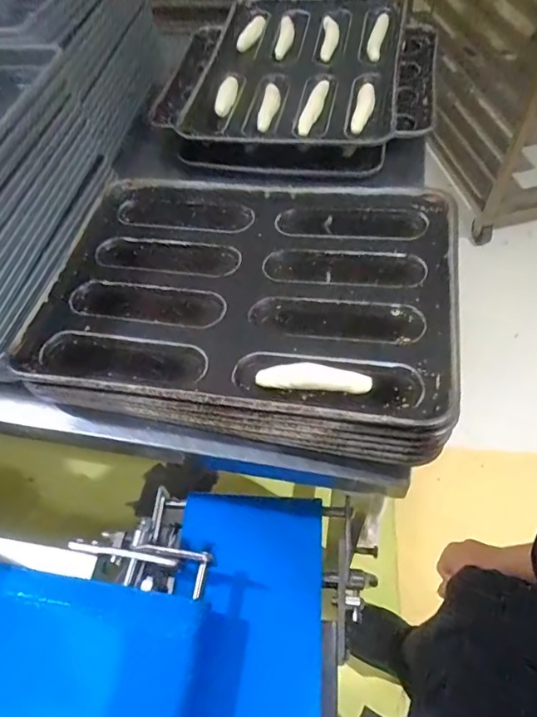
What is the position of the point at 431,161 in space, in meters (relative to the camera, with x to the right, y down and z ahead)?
(0.709, -0.858, 2.180)

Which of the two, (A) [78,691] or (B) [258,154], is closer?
(A) [78,691]

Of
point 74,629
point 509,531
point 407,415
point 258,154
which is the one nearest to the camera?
point 407,415

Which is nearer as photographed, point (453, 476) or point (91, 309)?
point (91, 309)

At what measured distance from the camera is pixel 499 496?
1.491 m

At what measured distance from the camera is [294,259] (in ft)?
2.298

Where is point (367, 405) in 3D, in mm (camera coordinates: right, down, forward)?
(108, 51, 546)

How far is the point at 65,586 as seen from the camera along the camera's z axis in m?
0.629

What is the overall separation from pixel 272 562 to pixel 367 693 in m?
0.768

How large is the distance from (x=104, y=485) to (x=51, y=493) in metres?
0.159

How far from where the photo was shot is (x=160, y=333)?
2.116ft

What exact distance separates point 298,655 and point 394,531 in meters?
0.947

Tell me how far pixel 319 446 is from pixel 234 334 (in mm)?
175

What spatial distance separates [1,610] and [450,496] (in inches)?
50.10

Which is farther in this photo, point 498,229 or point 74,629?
point 498,229

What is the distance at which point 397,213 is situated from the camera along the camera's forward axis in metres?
0.725

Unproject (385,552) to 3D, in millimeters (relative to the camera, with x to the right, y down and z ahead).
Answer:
(352, 584, 1504)

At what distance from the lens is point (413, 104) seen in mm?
999

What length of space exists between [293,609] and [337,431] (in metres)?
0.290

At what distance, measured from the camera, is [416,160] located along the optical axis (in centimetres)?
104.9

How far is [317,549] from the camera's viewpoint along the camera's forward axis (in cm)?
70.4

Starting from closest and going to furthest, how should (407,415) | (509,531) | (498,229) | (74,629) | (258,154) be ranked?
(407,415) < (74,629) < (258,154) < (509,531) < (498,229)

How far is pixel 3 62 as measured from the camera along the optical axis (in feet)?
2.354
